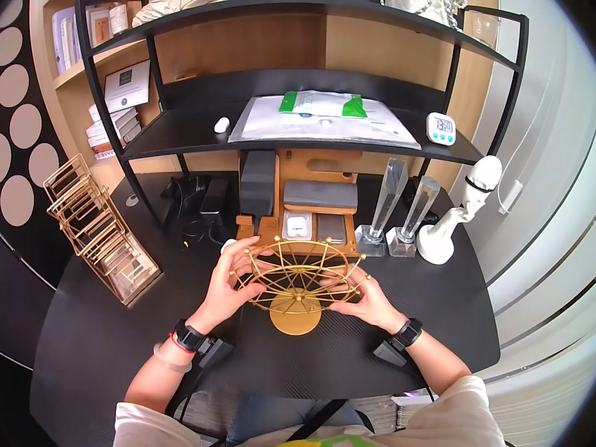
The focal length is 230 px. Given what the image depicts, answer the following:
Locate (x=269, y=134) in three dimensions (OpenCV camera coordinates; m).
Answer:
(-0.044, -0.143, 0.344)

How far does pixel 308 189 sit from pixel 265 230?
0.134 metres

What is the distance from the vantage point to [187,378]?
289 mm

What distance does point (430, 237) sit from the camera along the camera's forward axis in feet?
1.610

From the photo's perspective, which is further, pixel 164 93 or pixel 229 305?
pixel 164 93

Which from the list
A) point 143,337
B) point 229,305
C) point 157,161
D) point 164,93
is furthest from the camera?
point 157,161

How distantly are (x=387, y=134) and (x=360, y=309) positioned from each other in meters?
0.294

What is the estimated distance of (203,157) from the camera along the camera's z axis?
72.7 cm

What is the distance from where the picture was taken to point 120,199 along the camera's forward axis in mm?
590

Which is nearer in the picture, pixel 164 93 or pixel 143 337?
pixel 143 337

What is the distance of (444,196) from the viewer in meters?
0.658

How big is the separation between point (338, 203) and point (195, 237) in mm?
338

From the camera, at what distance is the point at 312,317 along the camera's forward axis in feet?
1.298

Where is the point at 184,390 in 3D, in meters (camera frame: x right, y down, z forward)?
(-0.191, 0.293, 0.283)

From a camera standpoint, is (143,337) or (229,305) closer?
(229,305)

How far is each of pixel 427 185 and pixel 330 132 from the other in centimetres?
21.6

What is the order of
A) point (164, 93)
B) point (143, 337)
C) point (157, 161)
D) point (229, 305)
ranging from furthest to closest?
point (157, 161) → point (164, 93) → point (143, 337) → point (229, 305)

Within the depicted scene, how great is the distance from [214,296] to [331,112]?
15.17 inches

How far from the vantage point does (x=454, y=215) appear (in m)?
0.412

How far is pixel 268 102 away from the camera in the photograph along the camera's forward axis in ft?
1.461

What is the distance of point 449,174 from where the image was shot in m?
0.724

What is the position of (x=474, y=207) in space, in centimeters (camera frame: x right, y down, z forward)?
(36.6, -3.2, 36.7)

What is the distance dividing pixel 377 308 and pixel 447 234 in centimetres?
28.7
